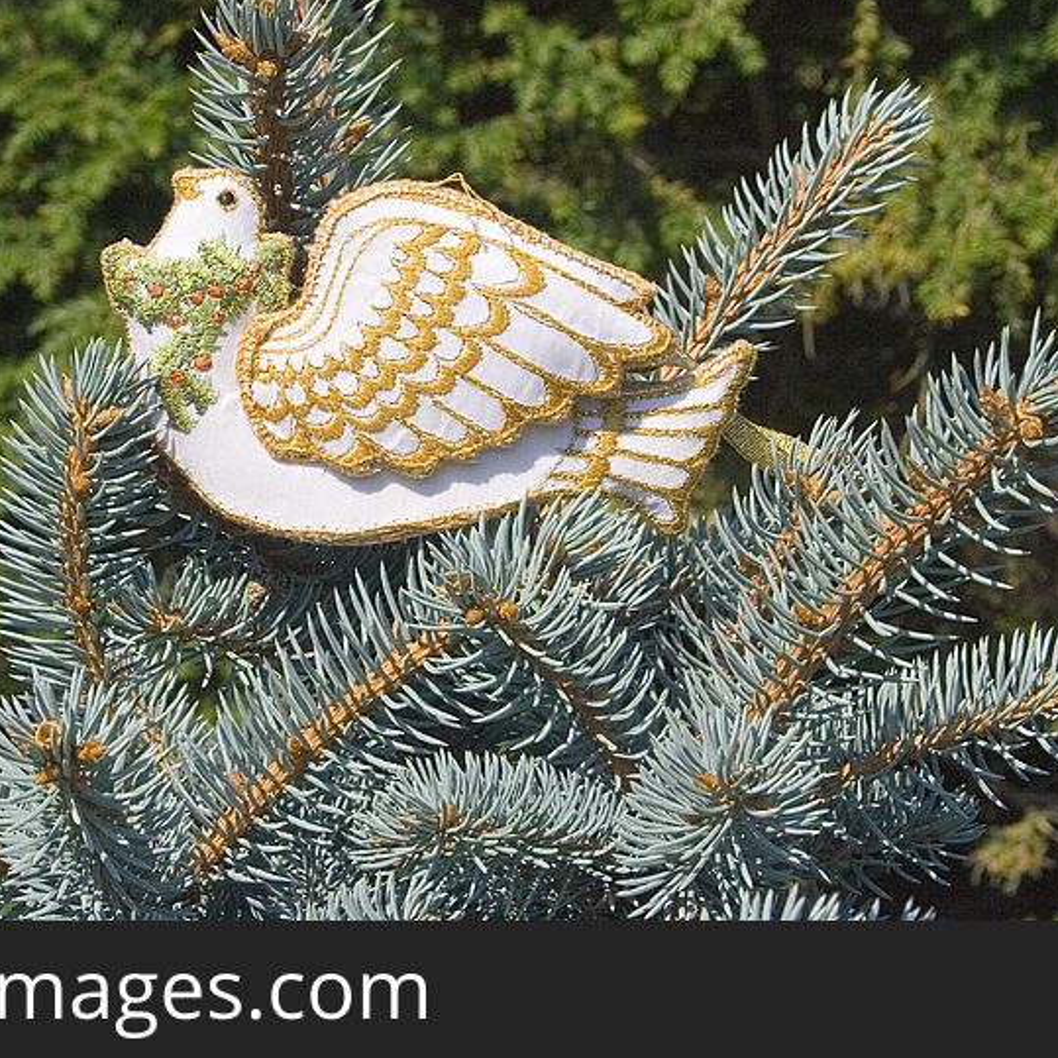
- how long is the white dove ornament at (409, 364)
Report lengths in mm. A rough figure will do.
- 152 millimetres end to end.
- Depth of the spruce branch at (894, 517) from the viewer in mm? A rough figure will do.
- Depth: 518 millimetres.
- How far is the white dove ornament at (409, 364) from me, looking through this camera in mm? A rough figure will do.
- Estimated at 594 millimetres.
